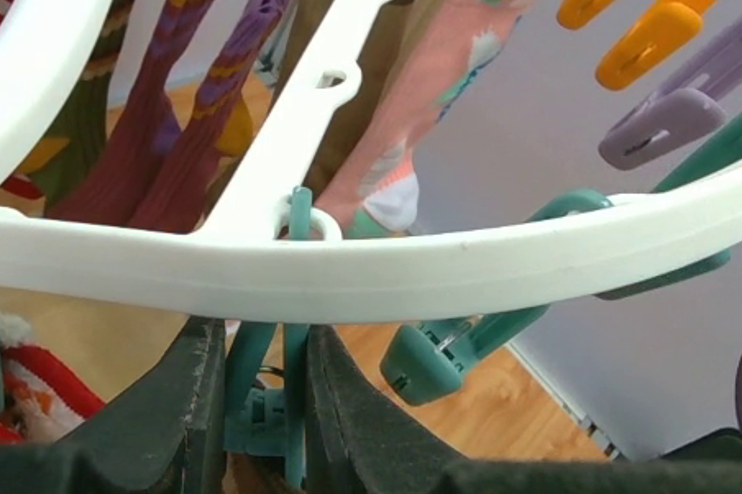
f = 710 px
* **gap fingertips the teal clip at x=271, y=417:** 0.02 metres
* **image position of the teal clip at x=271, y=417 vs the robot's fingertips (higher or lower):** lower
